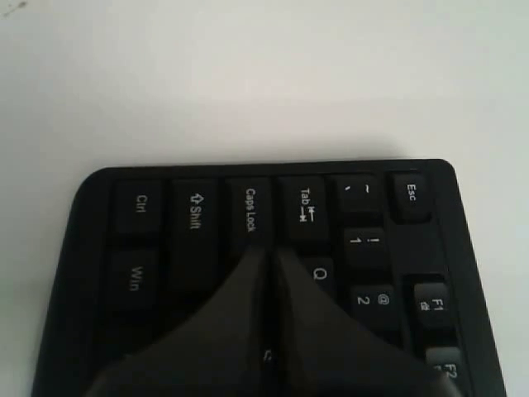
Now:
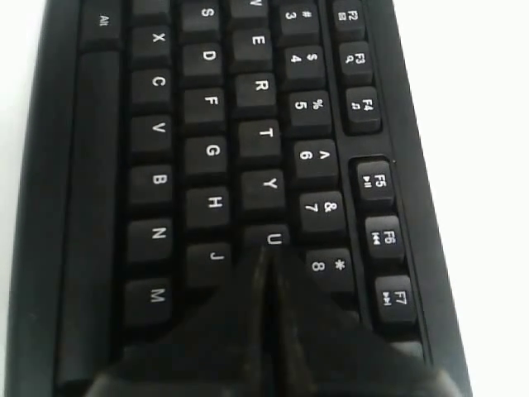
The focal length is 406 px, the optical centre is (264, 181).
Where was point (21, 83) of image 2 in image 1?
out of view
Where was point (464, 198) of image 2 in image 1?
out of view
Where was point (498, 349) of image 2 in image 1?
out of view
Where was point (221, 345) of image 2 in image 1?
on the gripper
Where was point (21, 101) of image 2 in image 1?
out of view
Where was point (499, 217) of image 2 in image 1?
out of view
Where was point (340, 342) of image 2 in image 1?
on the gripper
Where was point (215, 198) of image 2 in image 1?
out of view
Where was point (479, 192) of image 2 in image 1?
out of view
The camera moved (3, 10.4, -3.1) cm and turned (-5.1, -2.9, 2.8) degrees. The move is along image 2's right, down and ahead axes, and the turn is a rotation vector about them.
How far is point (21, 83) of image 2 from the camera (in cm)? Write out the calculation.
In image 1: out of view, so can't triangulate
Estimated depth: about 16.8 cm
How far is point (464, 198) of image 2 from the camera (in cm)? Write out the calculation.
In image 1: out of view, so can't triangulate
Estimated depth: about 15.7 cm
